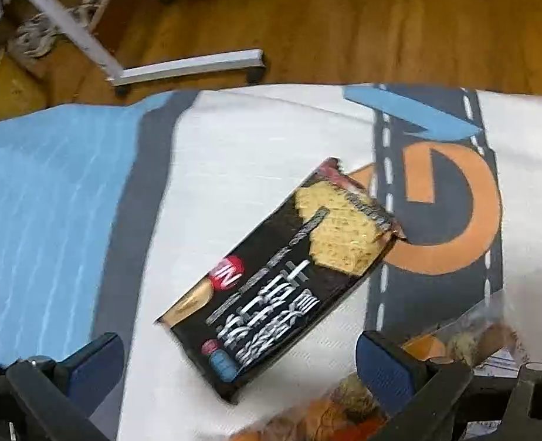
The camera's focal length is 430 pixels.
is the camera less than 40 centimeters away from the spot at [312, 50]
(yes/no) no
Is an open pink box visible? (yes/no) no
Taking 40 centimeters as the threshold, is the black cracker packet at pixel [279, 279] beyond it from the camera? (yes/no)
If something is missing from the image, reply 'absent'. no
